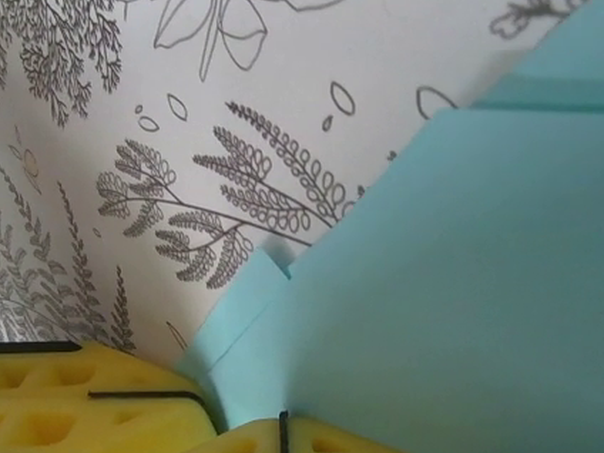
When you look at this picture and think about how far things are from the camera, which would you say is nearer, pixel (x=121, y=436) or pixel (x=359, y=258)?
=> pixel (x=359, y=258)
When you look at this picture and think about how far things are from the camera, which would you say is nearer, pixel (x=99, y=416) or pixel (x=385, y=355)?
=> pixel (x=385, y=355)
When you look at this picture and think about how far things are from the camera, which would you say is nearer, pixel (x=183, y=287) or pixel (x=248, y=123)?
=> pixel (x=248, y=123)
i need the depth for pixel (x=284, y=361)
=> 8.8 cm
